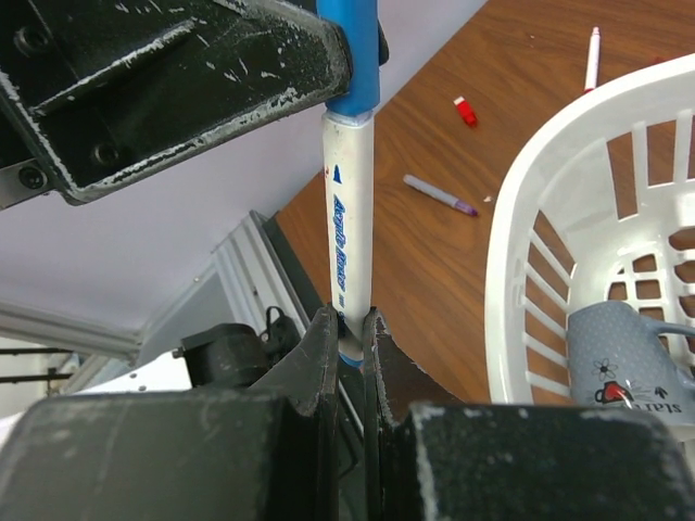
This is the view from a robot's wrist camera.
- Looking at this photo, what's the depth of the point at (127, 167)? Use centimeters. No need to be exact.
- 11 cm
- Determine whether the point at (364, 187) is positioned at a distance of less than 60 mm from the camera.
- nope
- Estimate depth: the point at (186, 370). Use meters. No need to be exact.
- 0.36 m
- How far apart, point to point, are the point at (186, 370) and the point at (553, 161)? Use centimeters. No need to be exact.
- 32 cm
